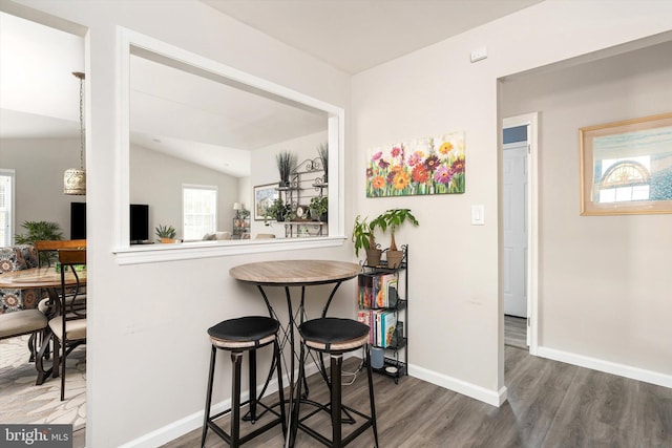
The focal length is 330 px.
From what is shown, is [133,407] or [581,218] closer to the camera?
[133,407]

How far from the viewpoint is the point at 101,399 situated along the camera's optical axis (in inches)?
61.5

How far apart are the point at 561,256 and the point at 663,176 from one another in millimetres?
871

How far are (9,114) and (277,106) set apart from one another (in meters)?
3.87

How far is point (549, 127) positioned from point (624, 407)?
6.99ft

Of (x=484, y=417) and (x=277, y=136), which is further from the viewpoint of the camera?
(x=277, y=136)

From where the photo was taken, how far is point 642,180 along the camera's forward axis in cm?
244

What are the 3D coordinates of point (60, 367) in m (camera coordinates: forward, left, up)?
(2.77, 2.29, -1.20)

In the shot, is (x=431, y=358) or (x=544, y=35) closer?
(x=544, y=35)

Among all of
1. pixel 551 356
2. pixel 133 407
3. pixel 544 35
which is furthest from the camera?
pixel 551 356

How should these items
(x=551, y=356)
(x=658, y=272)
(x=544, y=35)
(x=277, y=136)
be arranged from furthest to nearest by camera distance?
(x=277, y=136) → (x=551, y=356) → (x=658, y=272) → (x=544, y=35)

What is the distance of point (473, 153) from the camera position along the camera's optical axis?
7.44 ft

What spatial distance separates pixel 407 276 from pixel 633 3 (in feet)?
6.68

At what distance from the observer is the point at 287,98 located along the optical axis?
7.94 ft

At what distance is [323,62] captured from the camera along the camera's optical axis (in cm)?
269

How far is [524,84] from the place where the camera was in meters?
2.97

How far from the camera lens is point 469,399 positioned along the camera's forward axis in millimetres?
2215

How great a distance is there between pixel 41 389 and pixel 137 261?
1.75 m

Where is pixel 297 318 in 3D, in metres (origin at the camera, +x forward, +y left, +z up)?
(2.48, 0.29, -0.71)

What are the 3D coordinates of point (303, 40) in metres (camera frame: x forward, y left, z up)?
(2.36, 0.23, 1.31)

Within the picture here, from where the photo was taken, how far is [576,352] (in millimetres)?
2746

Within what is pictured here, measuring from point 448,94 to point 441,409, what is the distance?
2113mm

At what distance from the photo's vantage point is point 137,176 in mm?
7625
